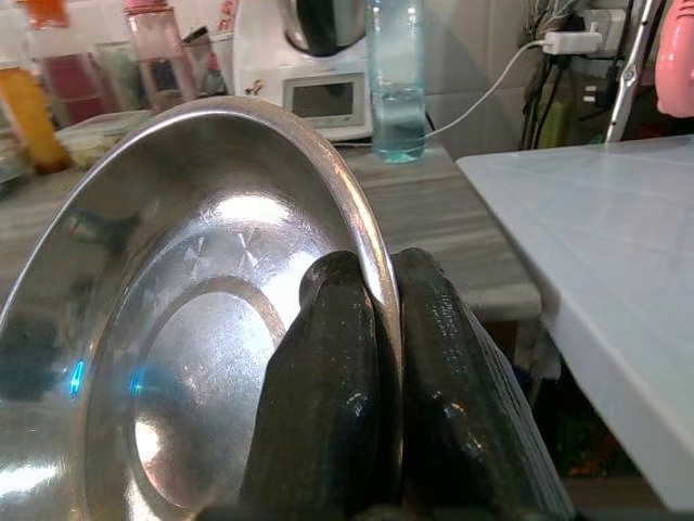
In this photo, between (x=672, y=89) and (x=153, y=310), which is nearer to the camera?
(x=153, y=310)

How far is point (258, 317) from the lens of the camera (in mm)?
140

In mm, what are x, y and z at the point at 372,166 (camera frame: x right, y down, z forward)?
(37, -109, 551)

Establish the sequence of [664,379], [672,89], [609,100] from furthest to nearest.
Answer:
1. [609,100]
2. [672,89]
3. [664,379]

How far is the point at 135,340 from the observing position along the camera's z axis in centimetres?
16.8

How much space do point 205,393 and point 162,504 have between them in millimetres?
39

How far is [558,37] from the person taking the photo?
58.6 centimetres

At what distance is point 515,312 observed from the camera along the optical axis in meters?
0.279

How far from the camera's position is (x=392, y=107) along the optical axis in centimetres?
52.1

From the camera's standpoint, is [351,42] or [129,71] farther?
[129,71]

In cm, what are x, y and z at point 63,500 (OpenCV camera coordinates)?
(-9.6, 8.5, 15.1)

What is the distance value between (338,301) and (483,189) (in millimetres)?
417

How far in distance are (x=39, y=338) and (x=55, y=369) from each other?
13 millimetres

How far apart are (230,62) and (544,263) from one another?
2.235 feet

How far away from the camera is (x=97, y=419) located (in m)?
0.163

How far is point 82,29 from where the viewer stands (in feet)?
2.526

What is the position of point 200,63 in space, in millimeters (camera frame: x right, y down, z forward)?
(-258, -344, 793)

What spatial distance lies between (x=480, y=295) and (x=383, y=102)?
12.45 inches

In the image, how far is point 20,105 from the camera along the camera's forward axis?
25.16 inches

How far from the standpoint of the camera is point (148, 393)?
0.524 feet

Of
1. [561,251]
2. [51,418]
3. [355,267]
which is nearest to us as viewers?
[355,267]

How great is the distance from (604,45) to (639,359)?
521 mm

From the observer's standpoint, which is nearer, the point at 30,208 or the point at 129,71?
the point at 30,208
